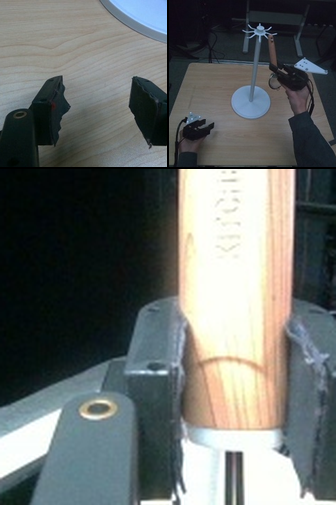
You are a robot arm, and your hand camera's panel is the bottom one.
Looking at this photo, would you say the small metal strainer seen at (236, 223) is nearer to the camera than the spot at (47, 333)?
Yep.
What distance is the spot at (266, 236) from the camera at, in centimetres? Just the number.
9.3
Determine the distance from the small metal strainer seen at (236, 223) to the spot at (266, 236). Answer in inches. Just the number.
0.3
